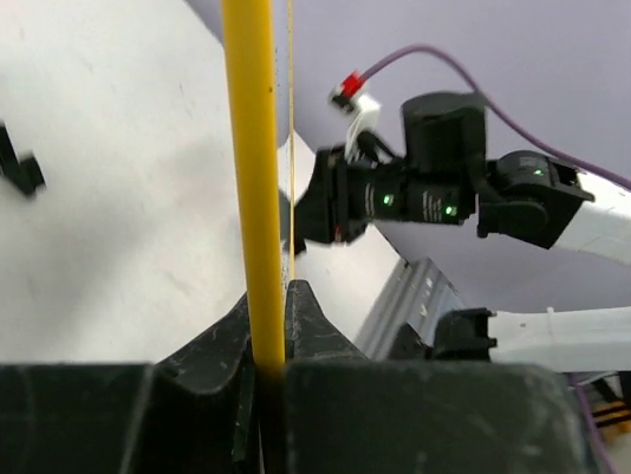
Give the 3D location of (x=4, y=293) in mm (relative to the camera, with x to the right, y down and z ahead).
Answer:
(-242, 44, 349)

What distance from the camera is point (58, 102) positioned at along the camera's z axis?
47.2cm

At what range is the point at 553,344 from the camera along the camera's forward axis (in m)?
0.483

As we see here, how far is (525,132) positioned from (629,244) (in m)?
0.321

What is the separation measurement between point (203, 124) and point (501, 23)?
1.412ft

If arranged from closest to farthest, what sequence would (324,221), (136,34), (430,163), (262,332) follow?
(262,332) → (430,163) → (324,221) → (136,34)

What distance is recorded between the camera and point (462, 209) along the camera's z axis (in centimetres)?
41.5

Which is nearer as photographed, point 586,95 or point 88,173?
point 88,173

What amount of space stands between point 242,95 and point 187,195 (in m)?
0.491

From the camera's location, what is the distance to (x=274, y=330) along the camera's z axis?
8.2 cm

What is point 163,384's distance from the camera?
1.54 inches

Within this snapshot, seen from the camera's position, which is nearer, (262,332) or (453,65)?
(262,332)

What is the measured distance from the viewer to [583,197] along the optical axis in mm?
385

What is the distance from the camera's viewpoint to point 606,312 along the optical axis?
482mm

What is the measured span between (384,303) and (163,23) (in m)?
0.528

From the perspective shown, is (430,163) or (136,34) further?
(136,34)

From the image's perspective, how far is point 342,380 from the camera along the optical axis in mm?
33

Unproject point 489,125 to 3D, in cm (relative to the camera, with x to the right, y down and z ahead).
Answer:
(26.2, -16.7, 70.5)

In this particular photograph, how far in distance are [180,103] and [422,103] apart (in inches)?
13.68

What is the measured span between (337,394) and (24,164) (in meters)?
0.431

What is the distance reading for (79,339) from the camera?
14.59 inches

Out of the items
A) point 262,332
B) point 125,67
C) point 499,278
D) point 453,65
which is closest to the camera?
point 262,332

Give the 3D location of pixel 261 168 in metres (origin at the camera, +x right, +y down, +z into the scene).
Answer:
(-0.008, -0.010, 0.066)
